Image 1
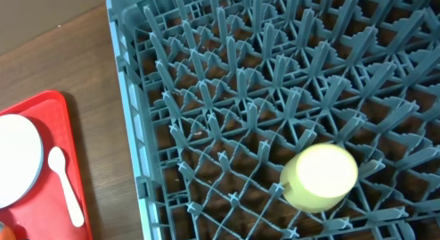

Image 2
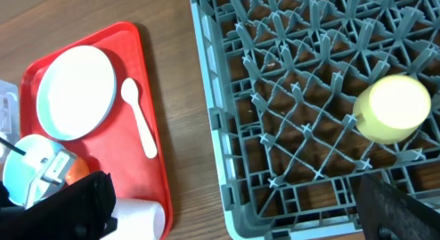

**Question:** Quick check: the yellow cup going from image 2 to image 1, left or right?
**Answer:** left

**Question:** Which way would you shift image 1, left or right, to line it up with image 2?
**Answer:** right

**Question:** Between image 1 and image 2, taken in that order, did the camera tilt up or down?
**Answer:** down

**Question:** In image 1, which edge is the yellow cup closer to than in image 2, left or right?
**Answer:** left

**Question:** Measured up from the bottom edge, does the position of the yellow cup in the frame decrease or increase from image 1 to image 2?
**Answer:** increase

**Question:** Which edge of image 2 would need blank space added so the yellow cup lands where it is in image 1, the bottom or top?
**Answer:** top

